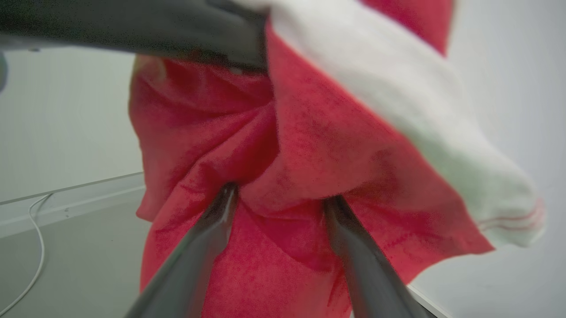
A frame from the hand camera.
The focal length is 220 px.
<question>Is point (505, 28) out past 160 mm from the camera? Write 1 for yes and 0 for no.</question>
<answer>1</answer>
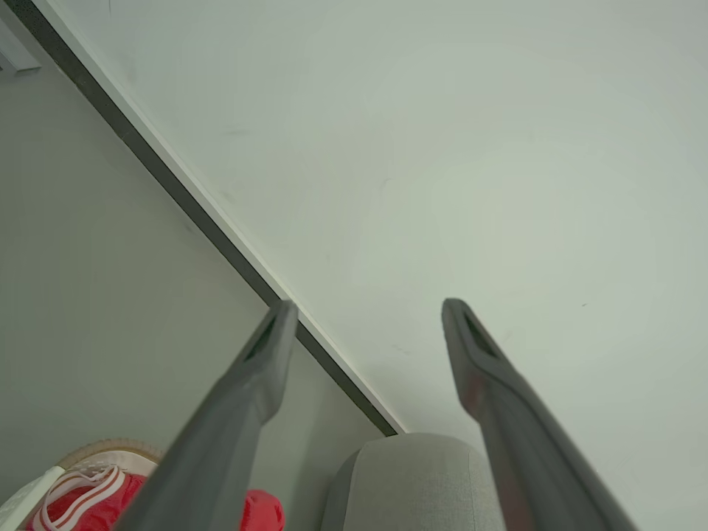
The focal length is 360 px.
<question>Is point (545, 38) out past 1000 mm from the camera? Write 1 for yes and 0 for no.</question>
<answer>0</answer>
